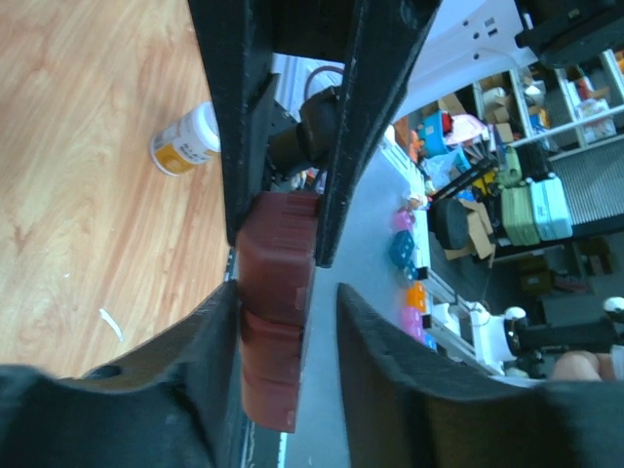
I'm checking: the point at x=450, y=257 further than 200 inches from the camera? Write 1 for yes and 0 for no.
0
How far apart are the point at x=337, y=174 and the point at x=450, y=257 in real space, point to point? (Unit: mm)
They're about 3624 millimetres apart.
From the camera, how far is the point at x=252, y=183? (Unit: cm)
Looks like 12.7 centimetres.
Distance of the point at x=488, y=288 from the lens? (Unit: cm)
423.4 centimetres from the camera.
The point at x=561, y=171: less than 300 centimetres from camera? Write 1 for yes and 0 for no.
0
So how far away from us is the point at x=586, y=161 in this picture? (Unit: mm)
I'd estimate 4129 millimetres.
